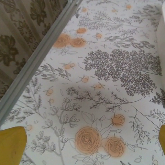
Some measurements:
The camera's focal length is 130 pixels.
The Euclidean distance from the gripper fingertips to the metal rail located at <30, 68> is 9.6 in.
